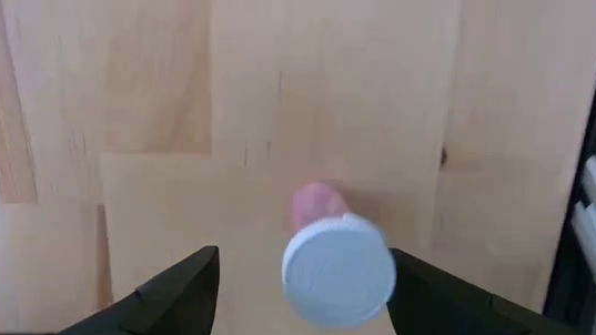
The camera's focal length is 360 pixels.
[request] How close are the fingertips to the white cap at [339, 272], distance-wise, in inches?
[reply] 1.0 inches away.
